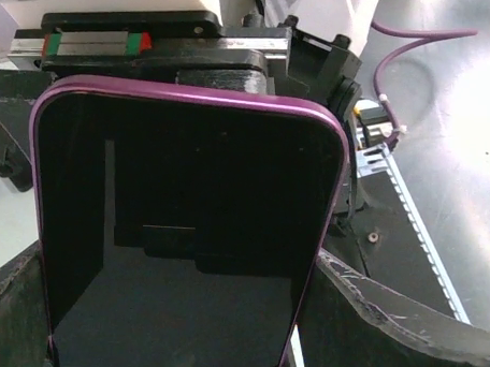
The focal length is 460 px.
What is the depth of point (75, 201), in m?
0.105
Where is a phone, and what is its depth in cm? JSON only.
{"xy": [190, 175], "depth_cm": 10.1}
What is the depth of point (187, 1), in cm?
11.6
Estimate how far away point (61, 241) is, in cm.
11.1
